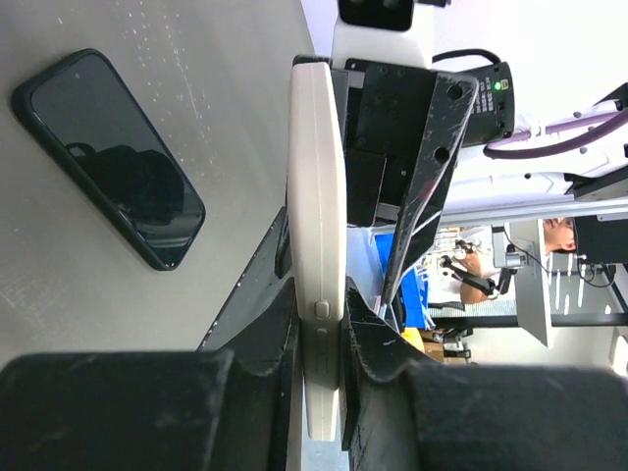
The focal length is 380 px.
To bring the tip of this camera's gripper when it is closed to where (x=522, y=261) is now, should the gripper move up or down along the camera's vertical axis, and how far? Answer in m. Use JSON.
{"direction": "down", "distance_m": 0.048}

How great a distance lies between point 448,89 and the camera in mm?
201

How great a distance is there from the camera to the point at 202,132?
36.2 centimetres

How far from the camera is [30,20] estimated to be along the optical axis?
220 mm

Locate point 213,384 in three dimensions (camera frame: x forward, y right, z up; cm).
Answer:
(3.7, -1.0, -1.4)

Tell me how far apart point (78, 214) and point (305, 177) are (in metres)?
0.217

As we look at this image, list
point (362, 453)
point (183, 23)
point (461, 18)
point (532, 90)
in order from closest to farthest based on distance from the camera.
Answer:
point (362, 453) → point (183, 23) → point (461, 18) → point (532, 90)

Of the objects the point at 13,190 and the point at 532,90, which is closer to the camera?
the point at 13,190

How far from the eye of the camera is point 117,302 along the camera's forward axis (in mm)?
257

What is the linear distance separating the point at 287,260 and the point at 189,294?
17.1cm

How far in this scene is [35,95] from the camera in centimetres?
20.7

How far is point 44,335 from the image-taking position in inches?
8.31

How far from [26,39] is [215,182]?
18.1cm

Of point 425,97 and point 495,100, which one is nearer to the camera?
point 425,97

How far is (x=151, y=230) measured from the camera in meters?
0.278

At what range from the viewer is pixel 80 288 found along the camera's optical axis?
0.234m

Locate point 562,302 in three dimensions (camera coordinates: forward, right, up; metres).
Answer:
(4.119, 2.644, -0.722)

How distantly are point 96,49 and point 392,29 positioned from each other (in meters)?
0.188

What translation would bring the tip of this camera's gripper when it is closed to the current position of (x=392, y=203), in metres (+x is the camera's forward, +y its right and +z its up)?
(0.098, 0.046, 0.040)

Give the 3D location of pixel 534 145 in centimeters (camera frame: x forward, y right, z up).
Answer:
(37.6, 21.3, 8.9)

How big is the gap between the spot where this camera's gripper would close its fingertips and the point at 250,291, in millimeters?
278

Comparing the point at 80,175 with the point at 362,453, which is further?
the point at 80,175

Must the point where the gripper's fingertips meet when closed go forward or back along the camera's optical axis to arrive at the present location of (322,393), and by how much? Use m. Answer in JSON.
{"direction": "back", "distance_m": 0.038}

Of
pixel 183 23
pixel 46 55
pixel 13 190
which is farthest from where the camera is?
pixel 183 23

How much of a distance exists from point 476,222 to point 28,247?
2.739ft

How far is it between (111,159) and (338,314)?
8.68 inches

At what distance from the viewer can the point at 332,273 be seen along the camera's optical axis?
0.283 ft
